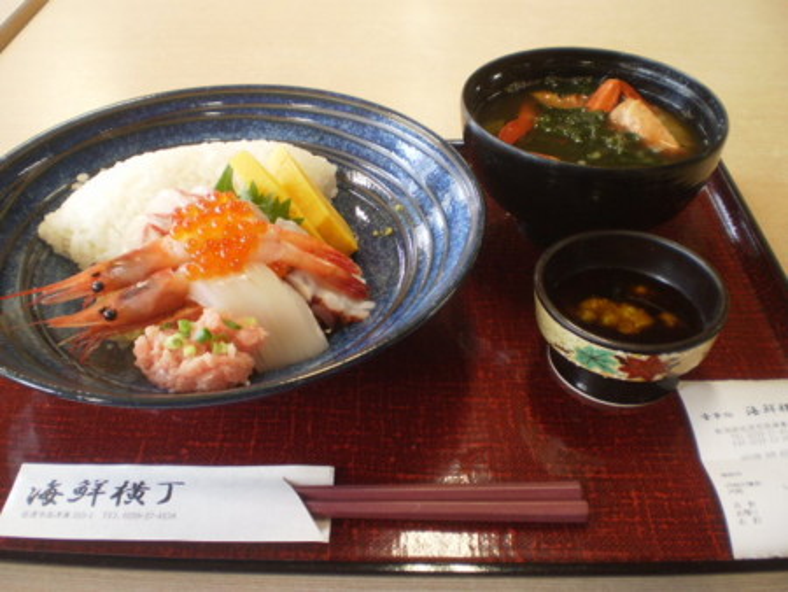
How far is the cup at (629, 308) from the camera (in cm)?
38.0
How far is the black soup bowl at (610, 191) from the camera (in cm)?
45.8
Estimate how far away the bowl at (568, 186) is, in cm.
45.8
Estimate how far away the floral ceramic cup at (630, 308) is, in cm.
38.0
